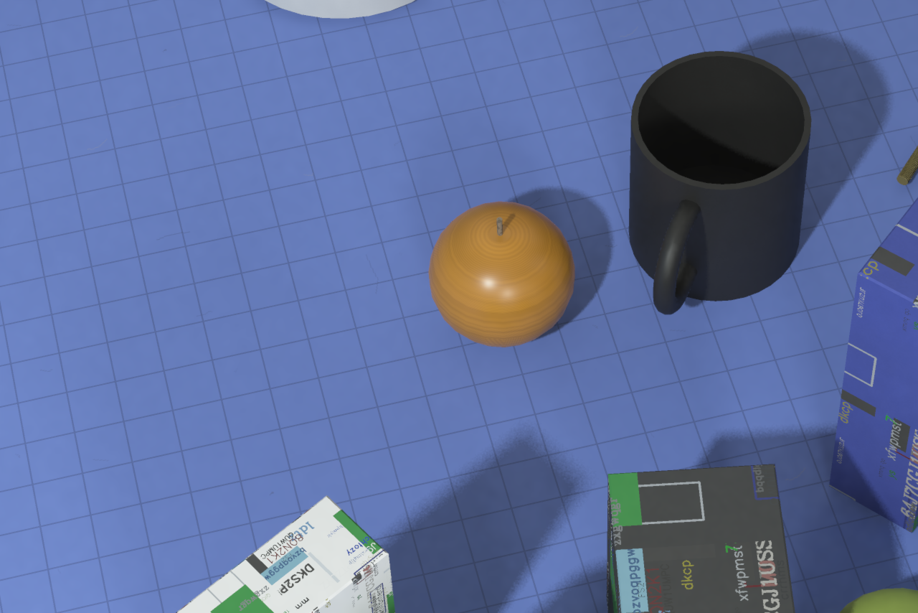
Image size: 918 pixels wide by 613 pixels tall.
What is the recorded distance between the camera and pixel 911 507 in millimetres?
1160

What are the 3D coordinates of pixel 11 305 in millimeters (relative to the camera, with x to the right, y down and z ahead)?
(-206, -1, 1264)

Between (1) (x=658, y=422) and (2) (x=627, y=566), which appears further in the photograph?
(1) (x=658, y=422)

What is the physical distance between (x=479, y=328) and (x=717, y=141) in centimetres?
15.7

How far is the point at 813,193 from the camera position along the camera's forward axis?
128.4cm

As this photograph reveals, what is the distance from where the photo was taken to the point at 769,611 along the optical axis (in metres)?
1.043

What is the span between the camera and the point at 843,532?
117.7cm

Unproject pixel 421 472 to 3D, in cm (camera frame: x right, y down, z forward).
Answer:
(-1.6, 7.3, 120.2)

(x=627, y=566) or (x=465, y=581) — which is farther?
(x=465, y=581)

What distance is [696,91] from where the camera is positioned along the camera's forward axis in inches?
49.06

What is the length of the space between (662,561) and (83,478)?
28.7 cm

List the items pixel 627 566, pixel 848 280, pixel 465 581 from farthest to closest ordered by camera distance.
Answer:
pixel 848 280, pixel 465 581, pixel 627 566

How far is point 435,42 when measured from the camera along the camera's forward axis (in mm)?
1348

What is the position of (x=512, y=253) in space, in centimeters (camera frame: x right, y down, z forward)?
(2.3, -2.3, 119.7)

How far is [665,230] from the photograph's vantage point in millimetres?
1222

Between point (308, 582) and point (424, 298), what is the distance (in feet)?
0.952

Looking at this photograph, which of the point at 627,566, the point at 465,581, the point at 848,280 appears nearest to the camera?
the point at 627,566

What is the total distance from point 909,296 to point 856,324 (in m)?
0.038

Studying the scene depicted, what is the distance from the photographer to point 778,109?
1.238 m

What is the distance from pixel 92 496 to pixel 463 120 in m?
0.264

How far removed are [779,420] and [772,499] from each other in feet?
0.468

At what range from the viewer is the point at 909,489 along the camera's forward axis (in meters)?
1.151
